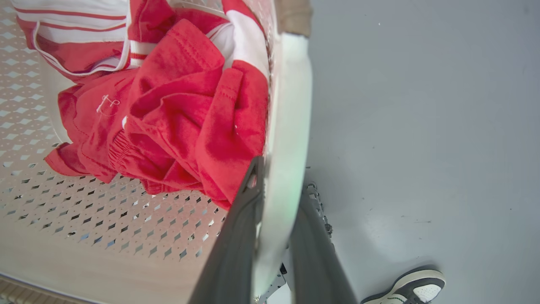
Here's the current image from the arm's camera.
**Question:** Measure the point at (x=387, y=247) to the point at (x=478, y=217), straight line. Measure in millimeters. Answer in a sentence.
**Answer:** A string stretched from the point at (x=387, y=247) to the point at (x=478, y=217) would measure 211 millimeters.

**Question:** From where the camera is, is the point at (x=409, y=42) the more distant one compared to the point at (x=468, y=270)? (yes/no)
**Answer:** No.

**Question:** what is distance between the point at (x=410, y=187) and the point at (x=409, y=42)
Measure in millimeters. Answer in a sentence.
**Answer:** Measured point to point, the point at (x=410, y=187) and the point at (x=409, y=42) are 286 millimeters apart.

